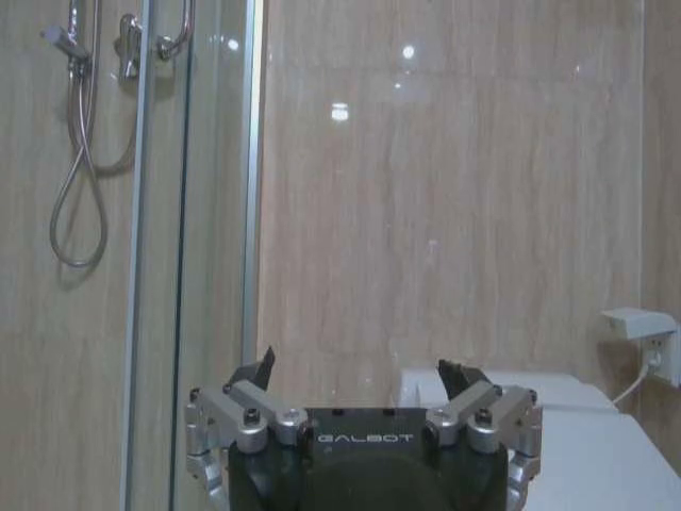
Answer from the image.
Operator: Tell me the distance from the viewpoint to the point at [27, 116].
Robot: Somewhere near 0.971m.
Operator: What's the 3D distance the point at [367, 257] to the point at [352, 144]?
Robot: Best guess: 0.239m.
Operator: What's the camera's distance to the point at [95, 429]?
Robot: The depth is 0.901m.
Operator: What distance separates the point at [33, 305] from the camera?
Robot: The camera is 0.918m from the point at [33, 305].
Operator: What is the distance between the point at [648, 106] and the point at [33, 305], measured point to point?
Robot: Estimated: 1.739m.
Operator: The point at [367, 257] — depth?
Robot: The point at [367, 257] sits about 0.921m away.
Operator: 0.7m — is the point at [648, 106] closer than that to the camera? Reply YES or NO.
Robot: NO
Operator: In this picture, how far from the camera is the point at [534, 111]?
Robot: It's about 0.972m away.
